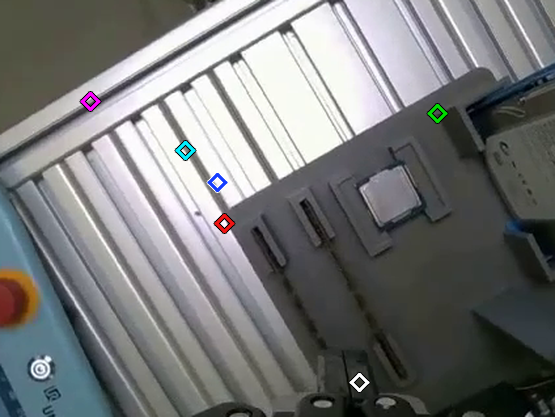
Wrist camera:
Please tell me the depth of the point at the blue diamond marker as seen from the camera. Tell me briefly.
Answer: 36.1 centimeters from the camera.
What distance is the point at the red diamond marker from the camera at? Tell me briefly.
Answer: Roughly 36.1 centimeters from the viewpoint.
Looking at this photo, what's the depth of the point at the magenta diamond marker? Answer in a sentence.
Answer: It's 35.9 centimeters away.
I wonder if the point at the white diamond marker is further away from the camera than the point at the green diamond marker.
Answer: Nope
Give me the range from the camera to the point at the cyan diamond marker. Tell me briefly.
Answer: Depth: 36.1 centimeters.
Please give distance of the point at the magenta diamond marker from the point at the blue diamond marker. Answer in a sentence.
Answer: They're about 10.1 centimeters apart.
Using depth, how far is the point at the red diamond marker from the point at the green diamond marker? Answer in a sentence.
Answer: That's roughly 16.4 centimeters.
